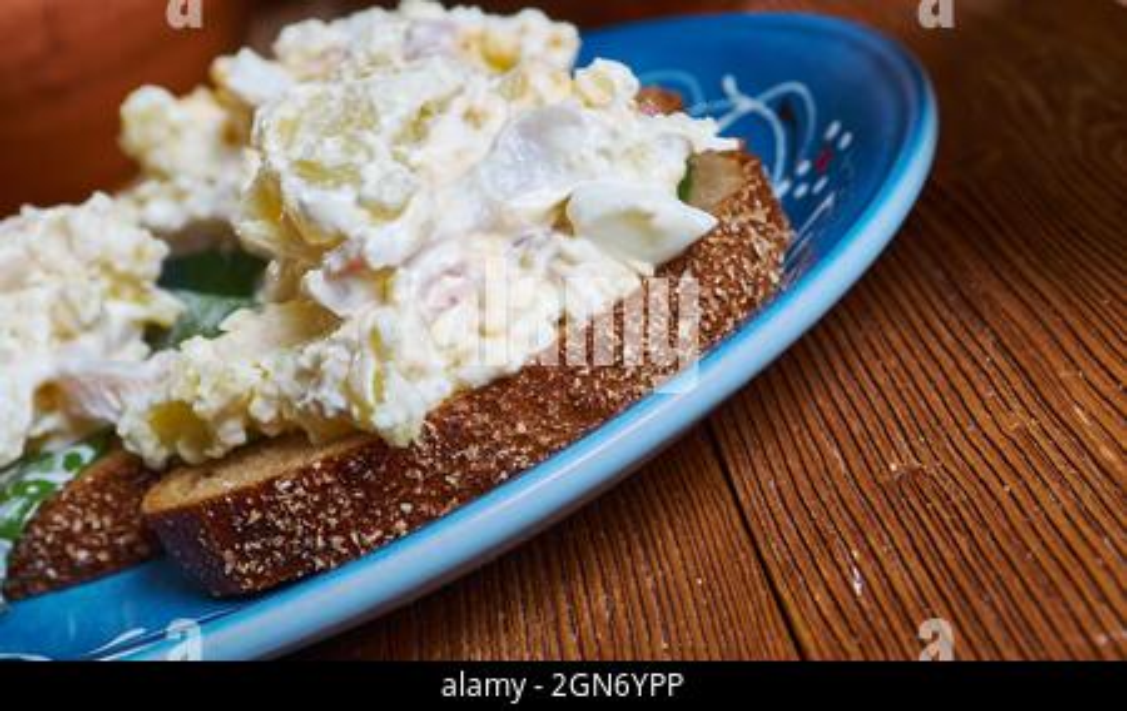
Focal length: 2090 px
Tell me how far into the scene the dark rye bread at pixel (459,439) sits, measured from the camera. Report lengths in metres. 0.313 m
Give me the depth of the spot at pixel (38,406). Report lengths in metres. 0.352 m
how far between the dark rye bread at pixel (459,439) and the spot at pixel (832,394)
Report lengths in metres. 0.063 m
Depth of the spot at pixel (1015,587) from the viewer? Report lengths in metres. 0.281 m
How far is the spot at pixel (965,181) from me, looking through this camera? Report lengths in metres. 0.389 m
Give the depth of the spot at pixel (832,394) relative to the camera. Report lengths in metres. 0.334 m
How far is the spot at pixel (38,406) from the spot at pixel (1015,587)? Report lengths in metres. 0.167 m
